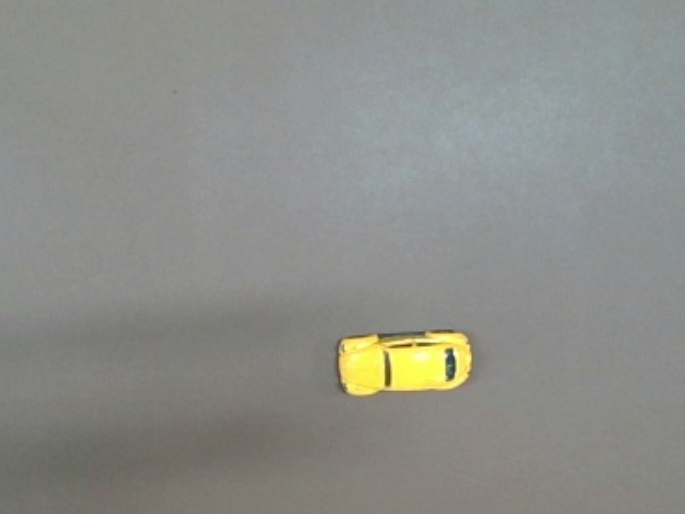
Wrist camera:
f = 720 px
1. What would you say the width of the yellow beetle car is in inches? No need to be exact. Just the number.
2
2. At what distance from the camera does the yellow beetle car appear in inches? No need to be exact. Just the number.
22
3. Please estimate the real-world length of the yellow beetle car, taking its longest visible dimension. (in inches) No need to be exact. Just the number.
4
